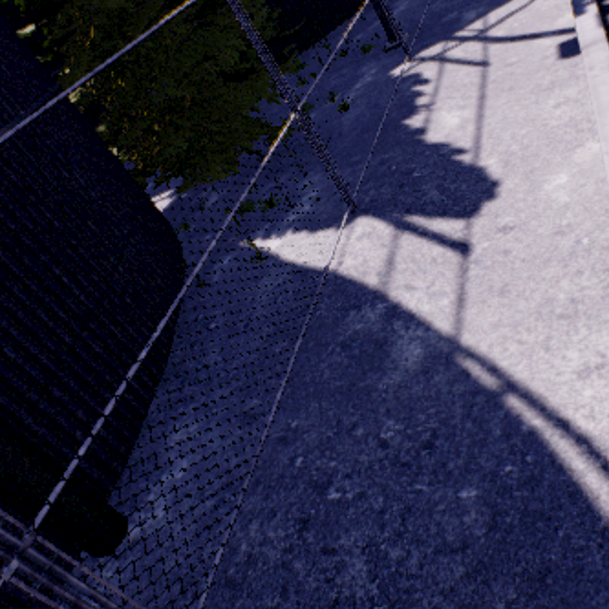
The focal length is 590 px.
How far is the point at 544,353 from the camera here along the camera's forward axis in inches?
183

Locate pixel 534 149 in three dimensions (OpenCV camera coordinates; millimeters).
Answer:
(2903, -1956, 6992)

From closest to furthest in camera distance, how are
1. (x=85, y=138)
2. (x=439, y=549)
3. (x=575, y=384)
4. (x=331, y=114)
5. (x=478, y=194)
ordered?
(x=439, y=549), (x=575, y=384), (x=478, y=194), (x=85, y=138), (x=331, y=114)

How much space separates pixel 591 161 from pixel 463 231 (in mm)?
1604

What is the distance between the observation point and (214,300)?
7.81 metres

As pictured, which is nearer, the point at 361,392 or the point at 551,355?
the point at 551,355

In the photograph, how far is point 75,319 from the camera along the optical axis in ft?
20.4

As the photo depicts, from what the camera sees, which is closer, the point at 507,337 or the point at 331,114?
the point at 507,337

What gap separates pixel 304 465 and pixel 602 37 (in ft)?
21.6

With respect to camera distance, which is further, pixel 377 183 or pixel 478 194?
pixel 377 183

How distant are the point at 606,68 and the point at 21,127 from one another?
20.5 ft

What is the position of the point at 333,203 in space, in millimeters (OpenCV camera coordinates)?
(439, -1423, 8103)

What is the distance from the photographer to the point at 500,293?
5.45 meters

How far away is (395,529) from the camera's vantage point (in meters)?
4.20

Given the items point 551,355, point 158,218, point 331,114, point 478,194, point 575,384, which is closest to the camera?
point 575,384

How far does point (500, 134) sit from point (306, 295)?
143 inches

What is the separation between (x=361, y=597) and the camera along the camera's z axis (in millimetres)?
3940

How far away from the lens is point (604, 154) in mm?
5313

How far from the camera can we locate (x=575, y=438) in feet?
13.1

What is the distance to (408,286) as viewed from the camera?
6.07m

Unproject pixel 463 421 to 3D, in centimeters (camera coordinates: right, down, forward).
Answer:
(128, 92, 462)

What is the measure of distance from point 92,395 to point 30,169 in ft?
8.38

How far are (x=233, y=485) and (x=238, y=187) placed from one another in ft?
22.3
